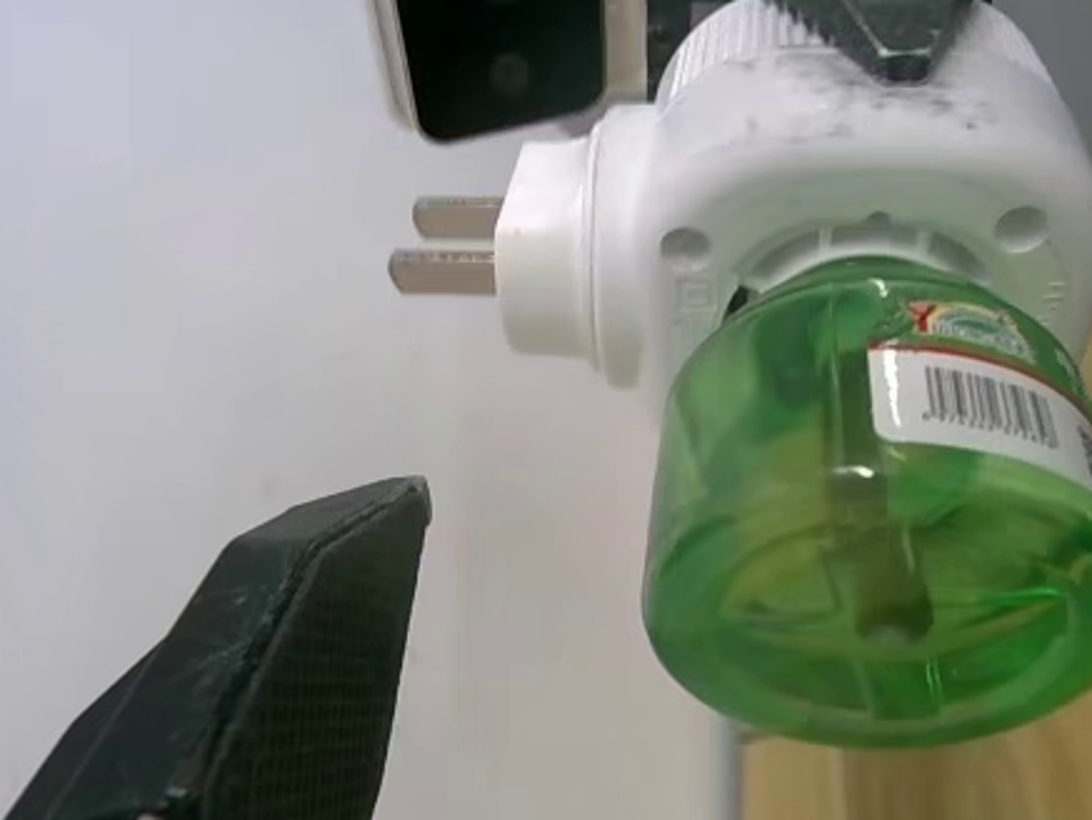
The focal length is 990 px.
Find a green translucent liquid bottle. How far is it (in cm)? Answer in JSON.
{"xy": [895, 563], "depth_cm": 8.4}
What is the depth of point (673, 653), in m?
0.093
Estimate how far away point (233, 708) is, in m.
0.063
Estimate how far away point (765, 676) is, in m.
0.093
